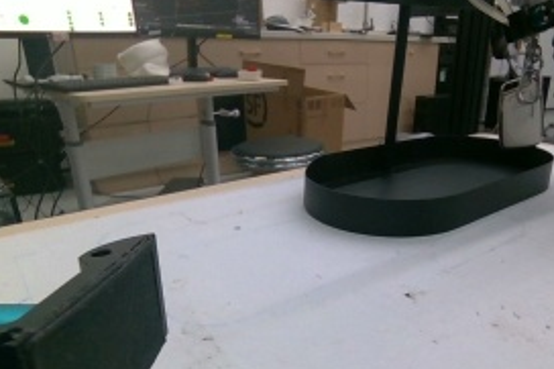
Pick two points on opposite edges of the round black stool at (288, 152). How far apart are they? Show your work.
Real size ~ 27.4 cm
Opposite edges: (238, 160), (322, 147)
Apparent size = sqrt((322 - 238)**2 + (160 - 147)**2) = 85 px
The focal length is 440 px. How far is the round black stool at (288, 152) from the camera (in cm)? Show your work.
Distance = focal length * real size / apparent size = 440 * 27.4 / 85 = 141.8 cm
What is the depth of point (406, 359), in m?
0.206
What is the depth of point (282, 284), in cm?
27.0
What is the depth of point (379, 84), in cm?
311.2
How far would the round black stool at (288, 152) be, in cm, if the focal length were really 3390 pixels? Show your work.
Distance = focal length * real size / apparent size = 3390 * 27.4 / 85 = 1092.8 cm
